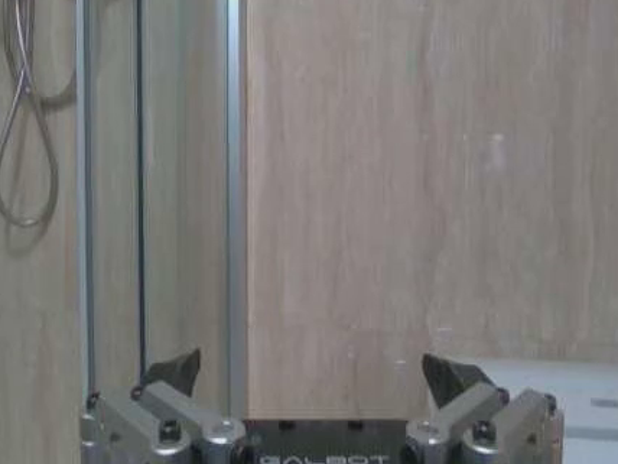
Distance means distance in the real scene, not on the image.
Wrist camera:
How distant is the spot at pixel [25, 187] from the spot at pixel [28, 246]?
about 9.8 centimetres
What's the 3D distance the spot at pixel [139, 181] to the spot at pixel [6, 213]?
about 57.1 centimetres
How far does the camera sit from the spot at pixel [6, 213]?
about 100.6 centimetres
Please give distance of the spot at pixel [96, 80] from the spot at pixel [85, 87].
about 2.2 centimetres
